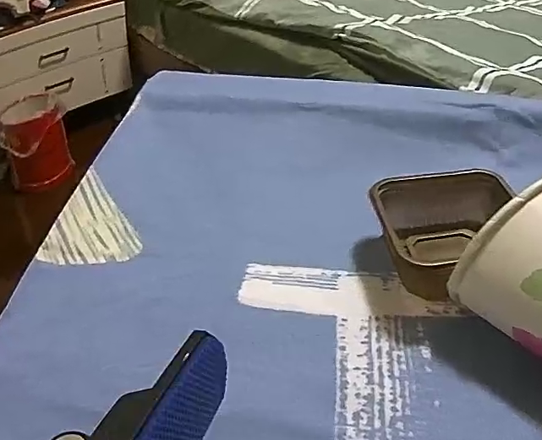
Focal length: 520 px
**If I'm looking through this camera, how far away is the point at column 325, row 388?**
About 0.188 m.

**Give the depth of the point at column 41, row 151 relative to the camera.**
About 1.565 m.

**Find the distance between the point at column 402, row 15 and the camera.**
About 1.134 m.

**Tell me the distance from the camera to the point at column 58, row 115.**
About 1.589 m.

**Depth estimate for the point at column 369, row 302, please.**
About 0.220 m.

**does the point at column 380, row 387 sit further than 0.08 m away from the lens
Write 1 for yes and 0 for no.**
1

**What's the distance to the point at column 36, row 11 from the camera position?**
About 1.525 m.

**Please determine how far apart the point at column 369, row 302 and the point at column 402, row 15 are.**
About 1.082 m.

